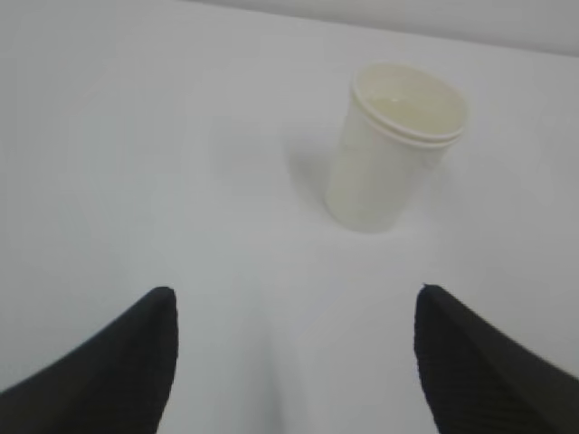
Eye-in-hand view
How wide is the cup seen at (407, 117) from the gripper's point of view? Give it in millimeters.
~55 millimeters
